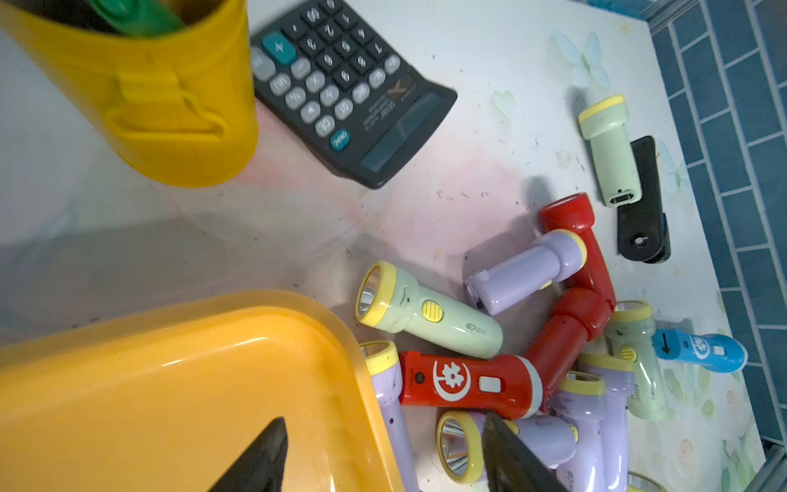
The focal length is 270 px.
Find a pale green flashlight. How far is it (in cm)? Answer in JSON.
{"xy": [394, 304], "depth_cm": 18.7}
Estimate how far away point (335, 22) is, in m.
0.22
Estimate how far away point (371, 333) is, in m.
0.22
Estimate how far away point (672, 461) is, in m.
0.35
